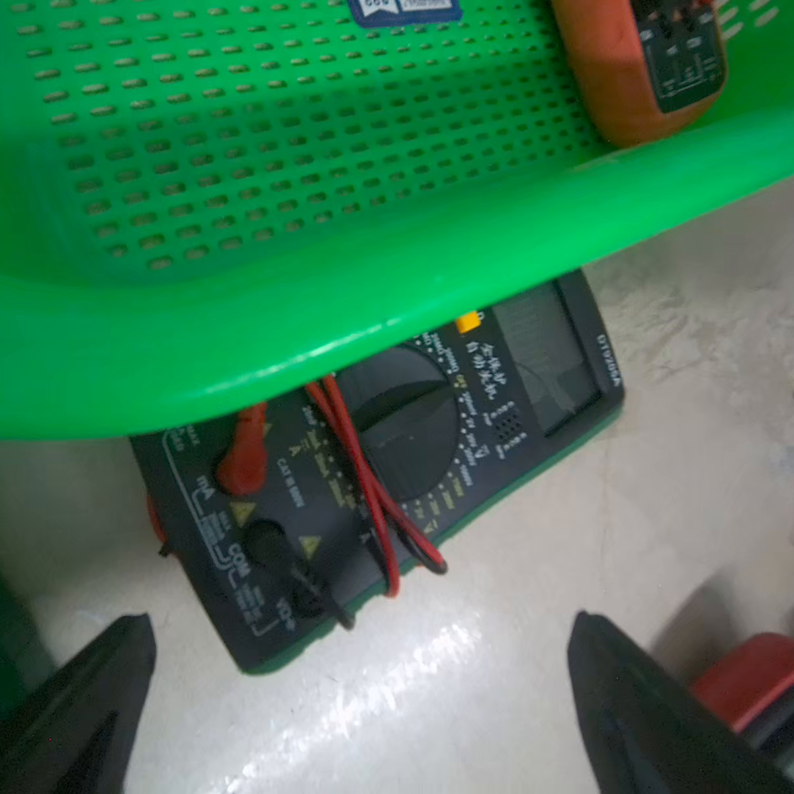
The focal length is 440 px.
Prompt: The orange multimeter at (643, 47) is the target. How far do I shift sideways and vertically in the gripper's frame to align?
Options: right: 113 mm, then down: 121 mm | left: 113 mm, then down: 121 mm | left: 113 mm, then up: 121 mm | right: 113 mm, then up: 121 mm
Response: right: 113 mm, then up: 121 mm

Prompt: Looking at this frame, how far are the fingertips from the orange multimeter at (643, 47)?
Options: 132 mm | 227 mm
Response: 227 mm

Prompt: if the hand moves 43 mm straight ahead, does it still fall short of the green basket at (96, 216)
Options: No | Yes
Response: Yes

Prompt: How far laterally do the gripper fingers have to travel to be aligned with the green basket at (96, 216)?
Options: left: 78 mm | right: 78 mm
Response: left: 78 mm

